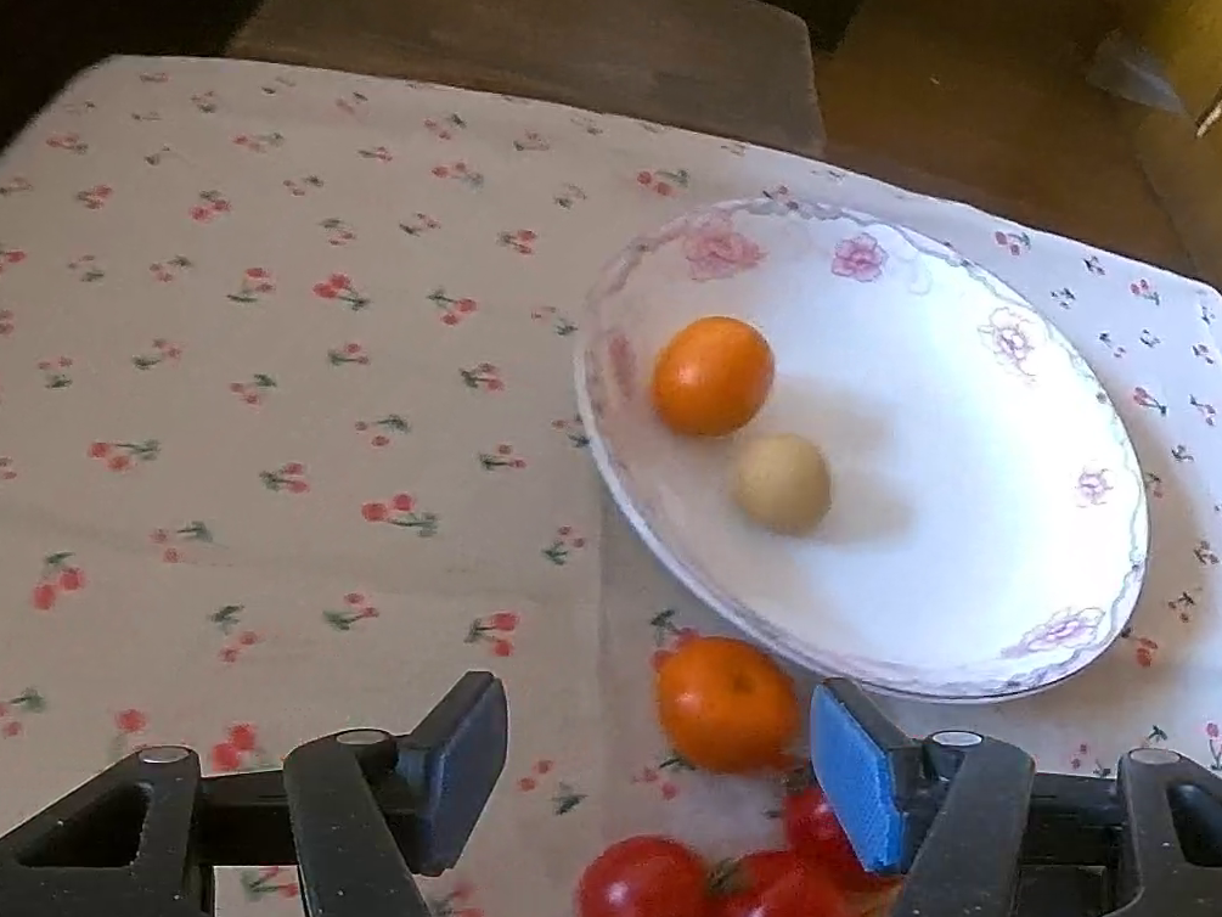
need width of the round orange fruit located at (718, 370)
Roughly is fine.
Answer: 4 centimetres
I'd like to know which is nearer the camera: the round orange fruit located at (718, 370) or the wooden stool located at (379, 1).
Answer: the round orange fruit
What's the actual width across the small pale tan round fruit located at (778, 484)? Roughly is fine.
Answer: 3 centimetres
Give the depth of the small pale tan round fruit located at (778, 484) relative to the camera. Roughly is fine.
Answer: 24 centimetres
